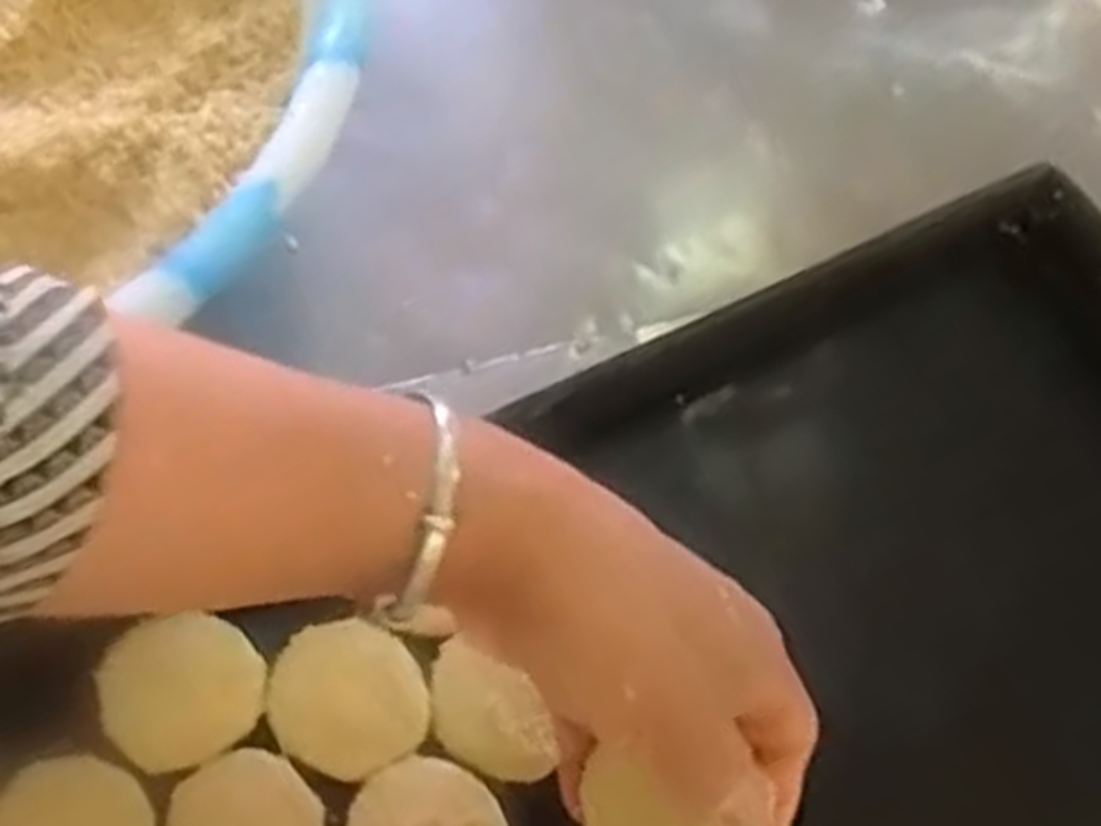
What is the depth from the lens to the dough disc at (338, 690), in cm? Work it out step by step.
Opposite edges: (265, 699), (430, 699)
True size across the line of sight ≈ 6.0 cm
Apparent size = 430 - 265 = 165 px
Focal length ≈ 1320 px
Depth = focal length × true size / apparent size = 1320 × 6.0 / 165 = 48.0 cm
